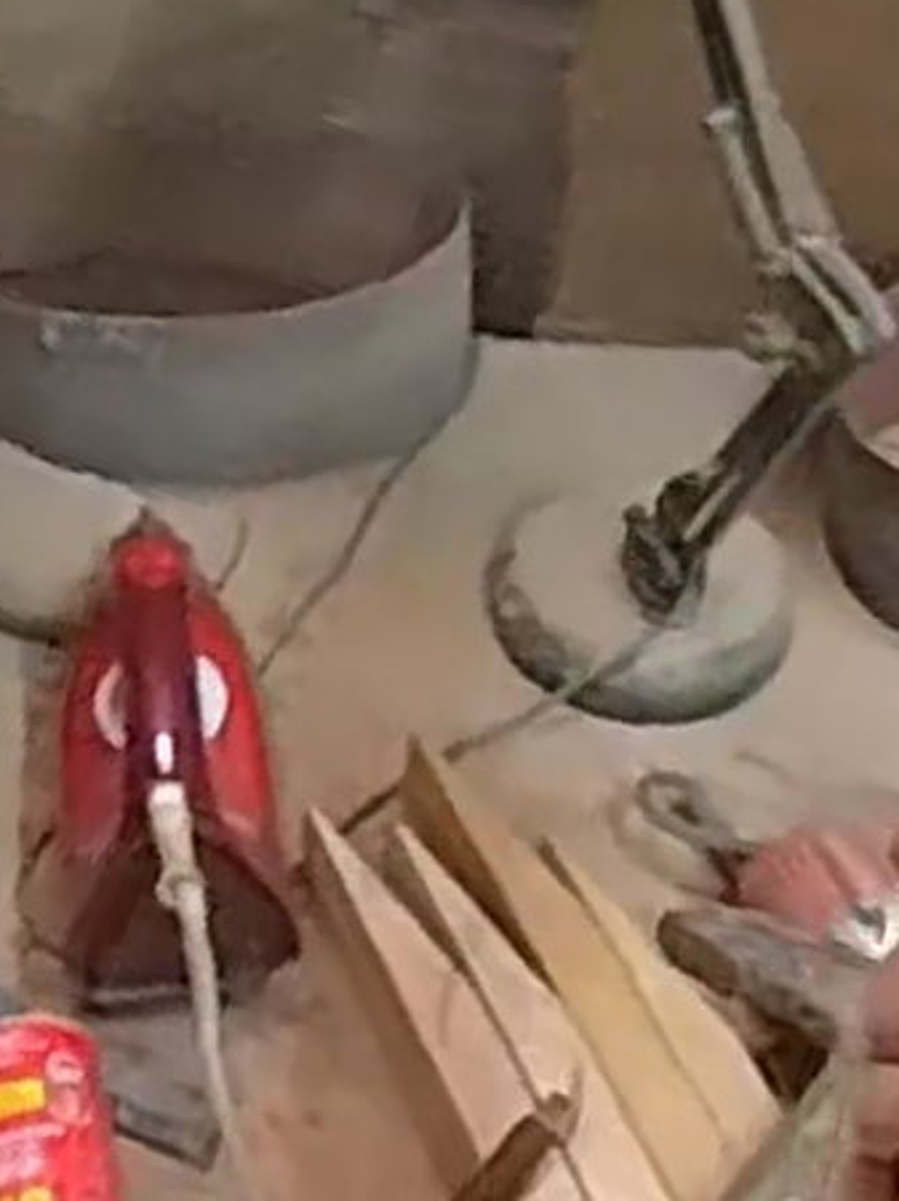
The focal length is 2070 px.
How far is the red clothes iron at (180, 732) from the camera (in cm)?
84.7
